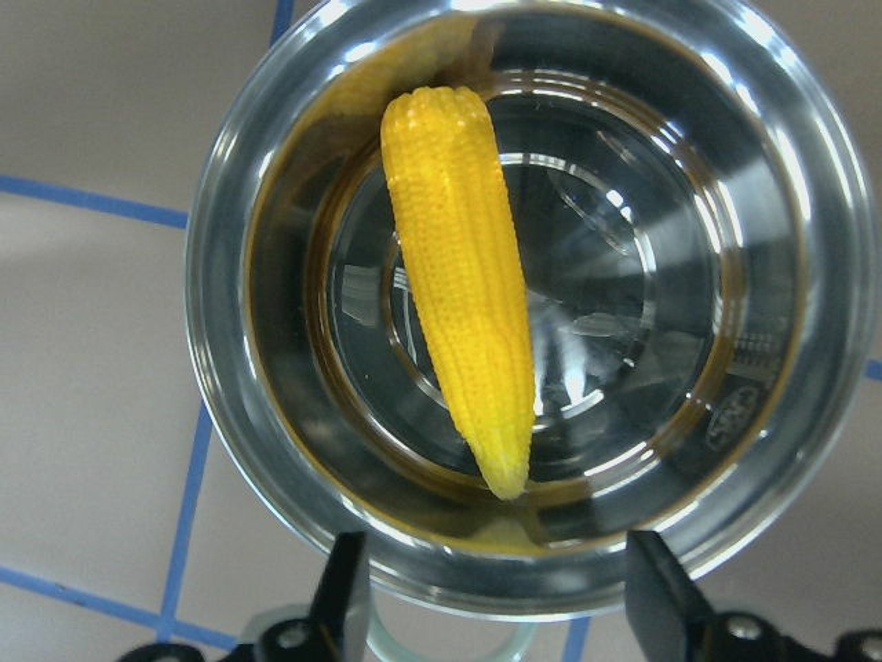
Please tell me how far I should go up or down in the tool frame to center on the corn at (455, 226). Up: 3.5 inches.
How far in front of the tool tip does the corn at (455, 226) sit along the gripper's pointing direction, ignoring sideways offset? Approximately 4.1 inches.
